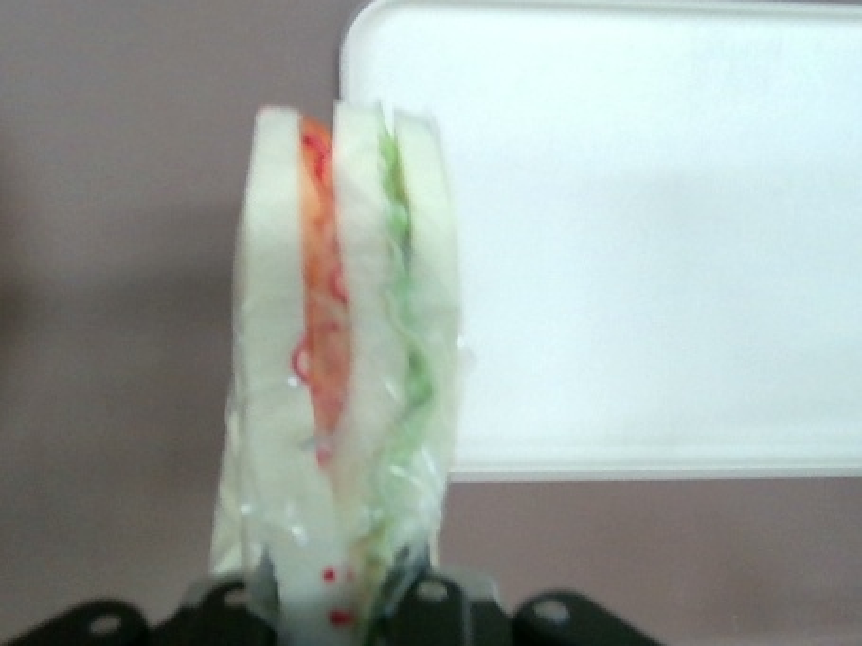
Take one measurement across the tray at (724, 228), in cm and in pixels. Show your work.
Physical size ~ 28.0 cm
Opposite edges: (692, 0), (692, 478)
Apparent size = 478 - 0 = 478 px
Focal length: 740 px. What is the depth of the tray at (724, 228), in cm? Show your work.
Depth = focal length * physical size / apparent size = 740 * 28.0 / 478 = 43.3 cm
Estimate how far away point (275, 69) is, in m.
0.389
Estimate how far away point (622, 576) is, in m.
0.472
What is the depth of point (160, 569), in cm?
45.3
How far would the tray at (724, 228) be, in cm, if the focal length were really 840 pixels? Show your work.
Depth = focal length * physical size / apparent size = 840 * 28.0 / 478 = 49.2 cm
